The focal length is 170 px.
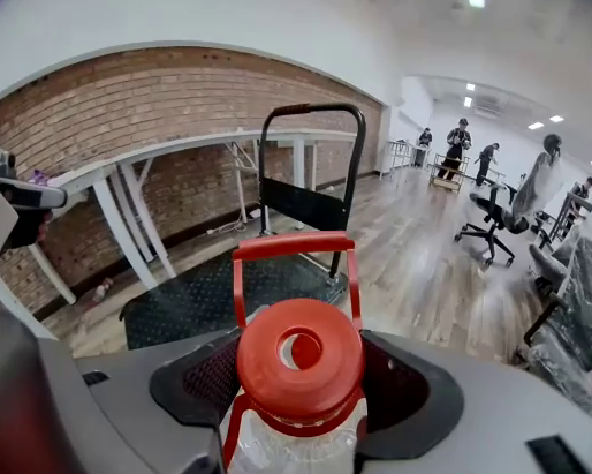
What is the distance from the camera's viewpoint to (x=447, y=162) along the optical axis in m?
2.857

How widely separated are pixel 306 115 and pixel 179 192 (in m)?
1.491

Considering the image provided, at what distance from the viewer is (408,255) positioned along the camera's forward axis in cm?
114.6

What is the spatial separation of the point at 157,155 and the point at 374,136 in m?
3.461

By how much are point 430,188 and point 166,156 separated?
395.5 centimetres

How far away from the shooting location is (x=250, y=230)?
4.788 feet

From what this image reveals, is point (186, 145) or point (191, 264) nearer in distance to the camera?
point (186, 145)

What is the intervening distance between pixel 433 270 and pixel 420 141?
5790 mm

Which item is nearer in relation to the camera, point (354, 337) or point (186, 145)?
point (354, 337)

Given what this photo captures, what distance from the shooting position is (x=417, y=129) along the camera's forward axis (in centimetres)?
422.4

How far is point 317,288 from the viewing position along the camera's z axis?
701 mm

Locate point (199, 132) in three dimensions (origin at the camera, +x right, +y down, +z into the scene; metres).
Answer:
(-0.702, -0.775, 1.093)

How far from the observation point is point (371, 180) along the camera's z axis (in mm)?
2961

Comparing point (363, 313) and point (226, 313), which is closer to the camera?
point (226, 313)

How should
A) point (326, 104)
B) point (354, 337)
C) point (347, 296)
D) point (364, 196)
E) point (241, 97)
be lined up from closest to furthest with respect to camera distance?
point (354, 337) → point (326, 104) → point (347, 296) → point (241, 97) → point (364, 196)

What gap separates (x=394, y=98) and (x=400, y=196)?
80.62 inches

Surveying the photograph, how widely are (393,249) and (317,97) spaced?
1803 mm

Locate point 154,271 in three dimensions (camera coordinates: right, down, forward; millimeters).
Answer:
(-994, 229, 1021)

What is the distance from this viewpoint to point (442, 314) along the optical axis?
0.713 meters

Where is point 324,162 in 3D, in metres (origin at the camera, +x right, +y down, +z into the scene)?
(0.365, -0.986, 2.188)

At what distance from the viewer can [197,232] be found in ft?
4.529

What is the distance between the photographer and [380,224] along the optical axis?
1547 millimetres

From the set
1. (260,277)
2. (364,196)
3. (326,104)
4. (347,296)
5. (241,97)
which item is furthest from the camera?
(364,196)
